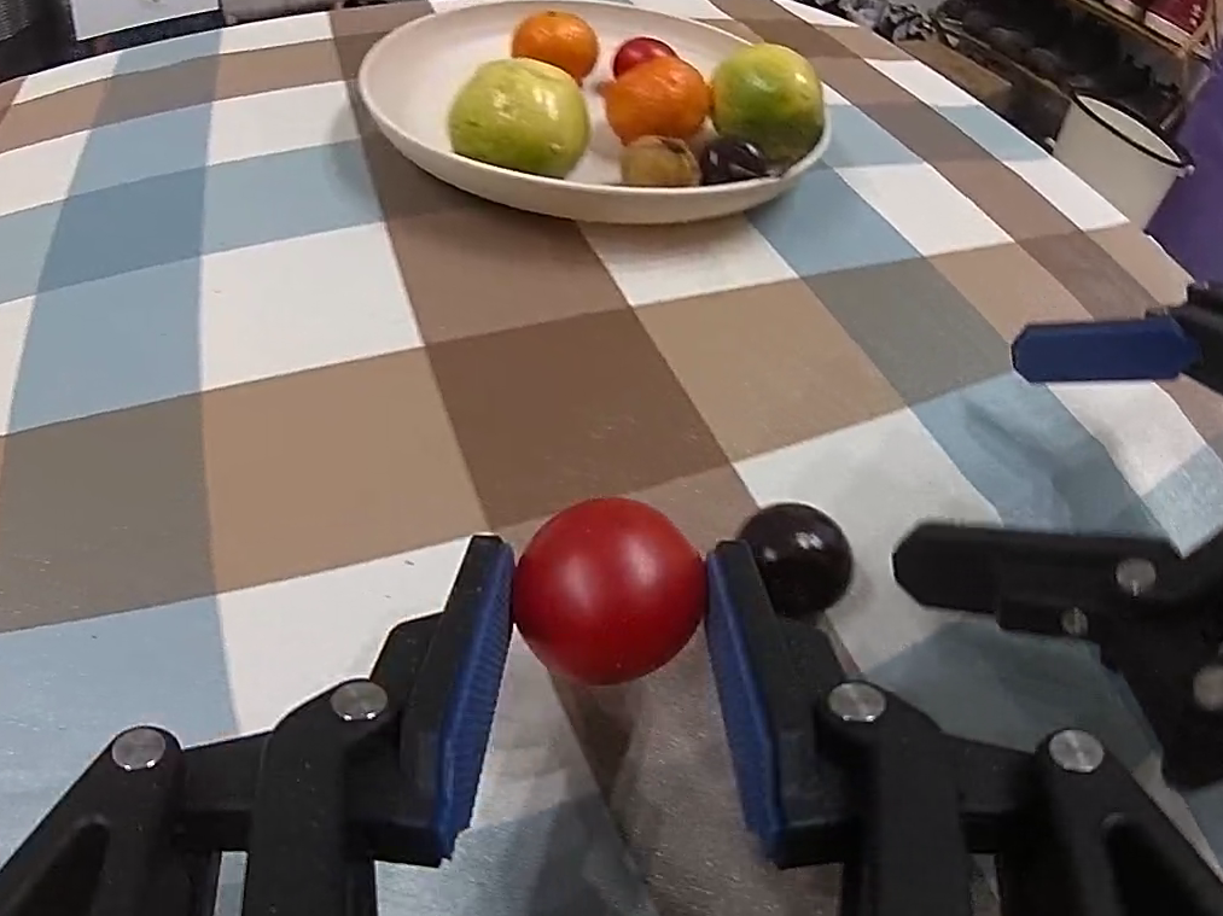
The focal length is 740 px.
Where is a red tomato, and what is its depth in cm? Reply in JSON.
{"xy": [612, 588], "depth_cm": 11.0}
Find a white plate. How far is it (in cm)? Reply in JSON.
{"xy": [411, 75], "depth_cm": 30.6}
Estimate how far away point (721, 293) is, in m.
0.243
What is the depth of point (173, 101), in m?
0.302
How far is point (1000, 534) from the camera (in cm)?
12.0
